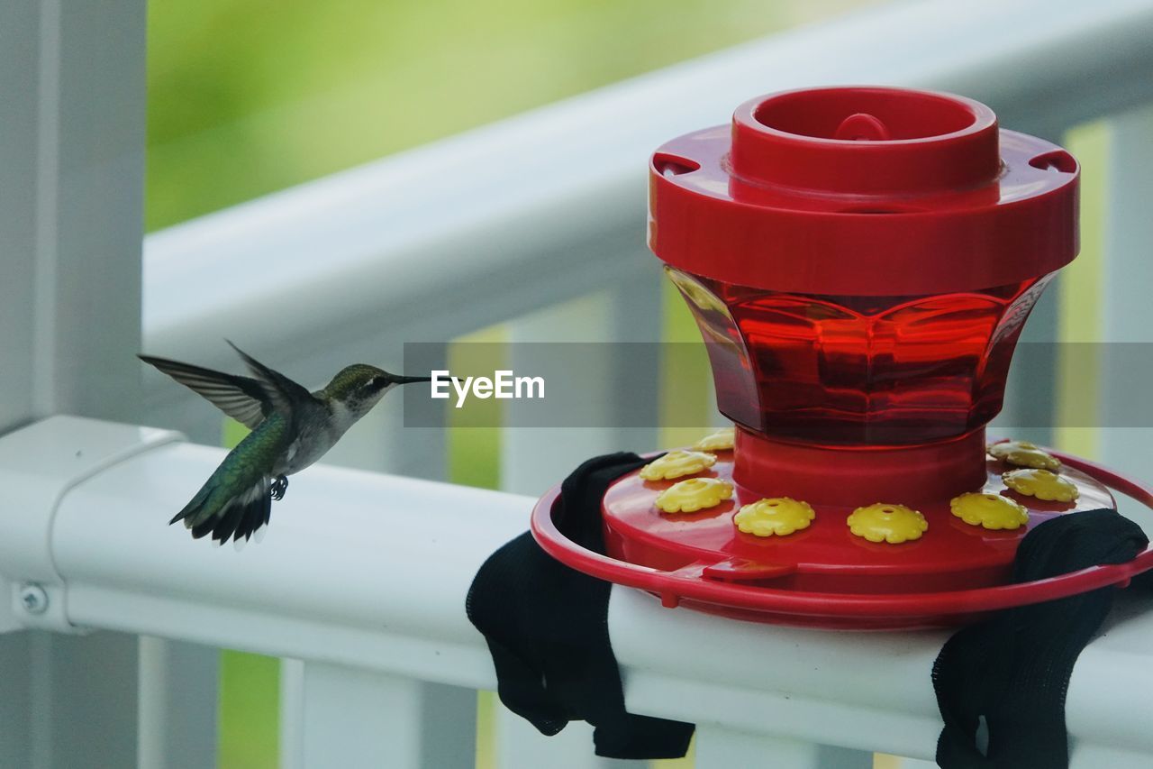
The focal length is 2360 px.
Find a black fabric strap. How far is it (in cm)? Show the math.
Position in the image: (565, 630)
Opposite edges: (565, 480), (597, 753)
Span in pixels = sqrt((597 - 565)^2 + (753 - 480)^2) = 275 px
Real span ≈ 9.5 cm
Distance = focal length * real span / span in pixels = 2360 * 9.5 / 275 = 81.5 cm
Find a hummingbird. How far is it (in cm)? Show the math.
Position in the image: (270, 436)
Opposite edges: (168, 522), (367, 365)
Span in pixels = sqrt((367 - 168)^2 + (522 - 365)^2) = 253 px
Real span ≈ 7.0 cm
Distance = focal length * real span / span in pixels = 2360 * 7.0 / 253 = 65.3 cm
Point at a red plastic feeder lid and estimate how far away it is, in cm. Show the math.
Position in the image: (864, 197)
Opposite edges: (649, 194), (1075, 197)
Span in pixels = sqrt((1075 - 649)^2 + (197 - 194)^2) = 426 px
Real span ≈ 12.4 cm
Distance = focal length * real span / span in pixels = 2360 * 12.4 / 426 = 68.7 cm
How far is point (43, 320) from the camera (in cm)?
96.0
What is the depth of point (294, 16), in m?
0.841
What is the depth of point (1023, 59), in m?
1.048
